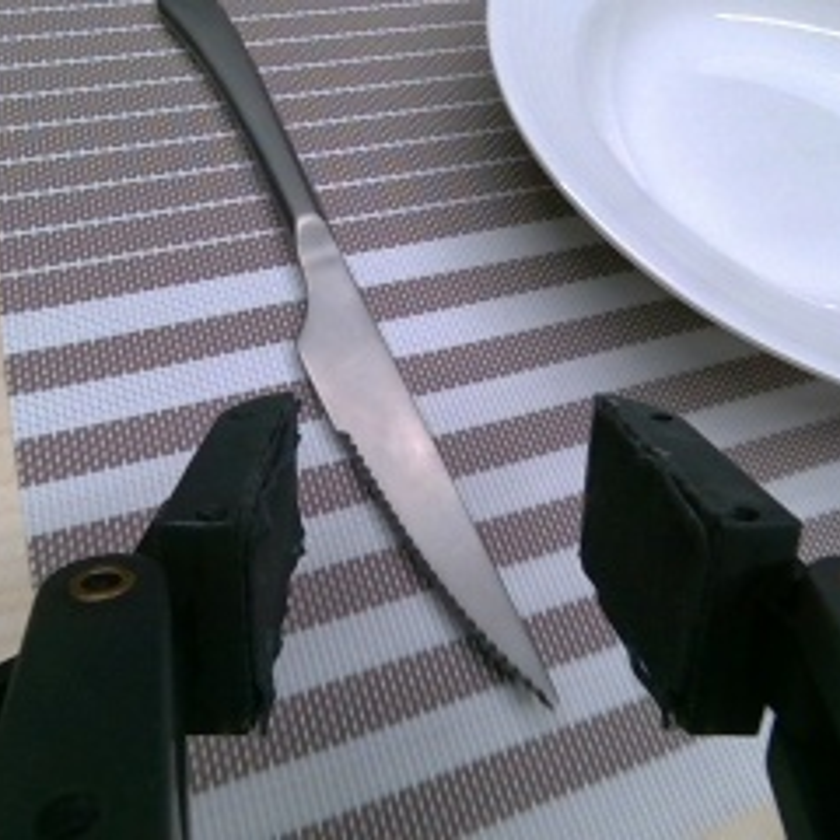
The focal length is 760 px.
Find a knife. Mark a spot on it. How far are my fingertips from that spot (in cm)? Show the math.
Where the fingertips would meet: pixel (446, 470), depth ≈ 11.4 cm
Knife: pixel (376, 376), depth ≈ 18.2 cm
Forward = object depth − fingertip depth = 18.2 − 11.4 = 6.8 cm
Right of the fingertips ≈ -1.1 cm
Down from the fingertips ≈ -1.8 cm
Straight-line distance = √(forward² + right² + down²) = √(6.8² + (-1.1)² + (-1.8)²) = 7.1 cm
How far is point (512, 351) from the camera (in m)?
0.193
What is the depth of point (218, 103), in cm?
22.2
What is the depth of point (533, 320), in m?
0.199
